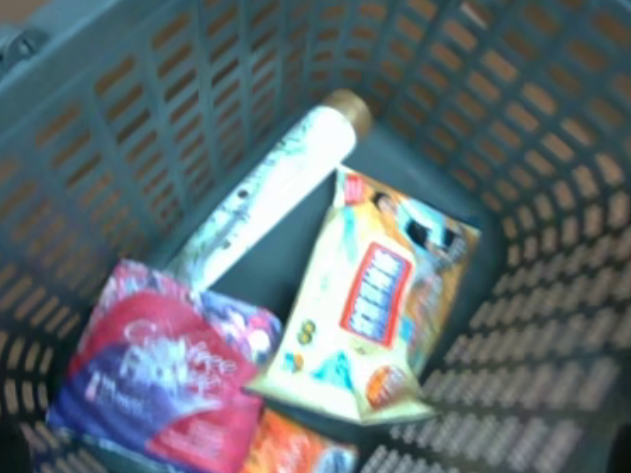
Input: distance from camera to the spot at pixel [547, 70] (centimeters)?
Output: 36.1 cm
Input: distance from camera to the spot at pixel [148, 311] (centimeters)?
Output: 37.1 cm
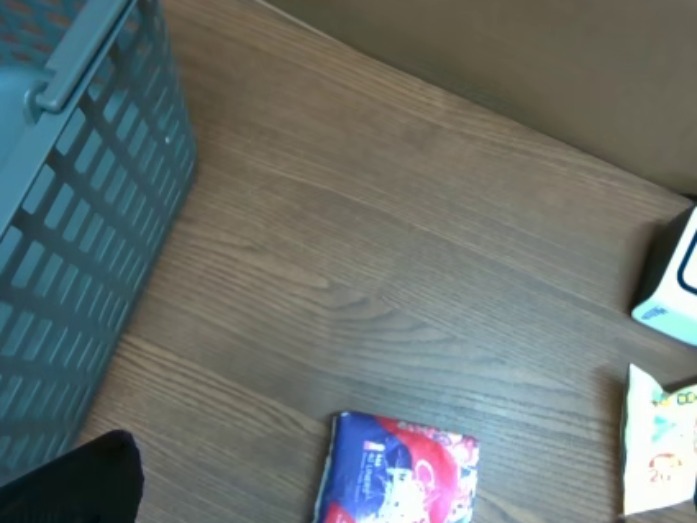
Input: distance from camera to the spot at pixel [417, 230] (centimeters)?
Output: 54.5 cm
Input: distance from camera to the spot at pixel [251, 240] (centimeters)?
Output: 54.1 cm
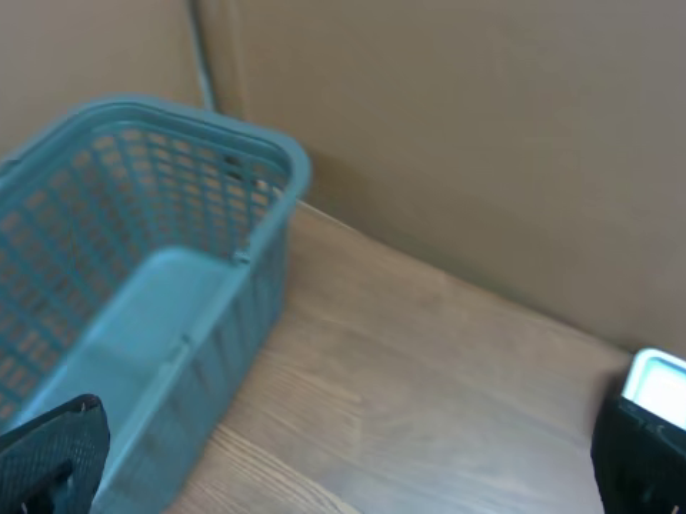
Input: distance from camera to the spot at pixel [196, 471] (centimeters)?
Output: 56.1 cm
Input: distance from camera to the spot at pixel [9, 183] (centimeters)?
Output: 47.5 cm
